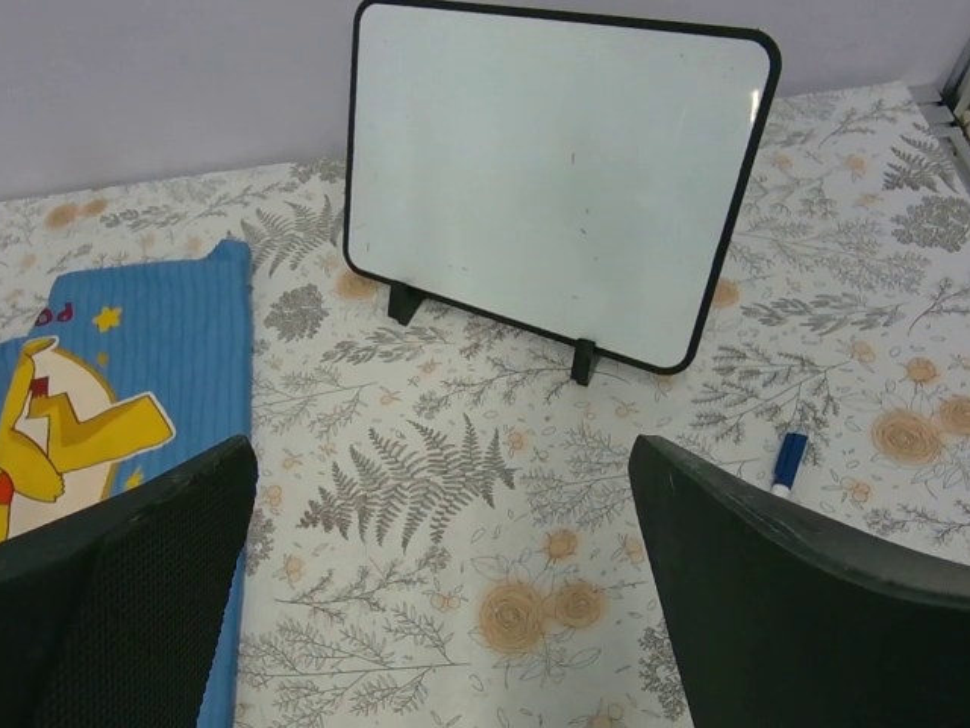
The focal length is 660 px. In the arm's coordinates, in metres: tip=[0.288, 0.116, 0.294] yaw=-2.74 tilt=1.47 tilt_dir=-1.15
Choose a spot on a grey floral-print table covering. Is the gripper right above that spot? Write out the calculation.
Grey floral-print table covering: at (453, 607)
Going straight down, the gripper lands at: (544, 674)
Offset right in the picture ≈ -0.054 m
Offset up in the picture ≈ 0.041 m
Picture right, in the arm's axes = (cos(yaw), sin(yaw)) = (cos(-2.74), sin(-2.74)) = (-0.920, -0.391)
Picture up, in the arm's axes = (-sin(yaw), cos(yaw)) = (0.391, -0.920)
Move = offset right × picture right + offset up × picture up = -0.054 × (-0.920, -0.391) + 0.041 × (0.391, -0.920) = (0.066, -0.017) m
Goal = tip + move = (0.288, 0.116) + (0.066, -0.017) = (0.354, 0.099) m
Length of the move = √(0.066² + (-0.017)²) = 0.068 m
Lined up (within 0.02 m)? 0.068 ≥ 0.02, so no
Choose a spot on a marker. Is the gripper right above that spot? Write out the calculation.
Marker: at (797, 440)
Going straight down, the gripper lands at: (544, 674)
Offset right in the picture ≈ 0.175 m
Offset up in the picture ≈ 0.133 m
Picture right, in the arm's axes = (cos(yaw), sin(yaw)) = (cos(-2.74), sin(-2.74)) = (-0.920, -0.391)
Picture up, in the arm's axes = (-sin(yaw), cos(yaw)) = (0.391, -0.920)
Move = offset right × picture right + offset up × picture up = 0.175 × (-0.920, -0.391) + 0.133 × (0.391, -0.920) = (-0.109, -0.191) m
Goal = tip + move = (0.288, 0.116) + (-0.109, -0.191) = (0.179, -0.075) m
Length of the move = √((-0.109)² + (-0.191)²) = 0.220 m
Lined up (within 0.02 m)? 0.220 ≥ 0.02, so no
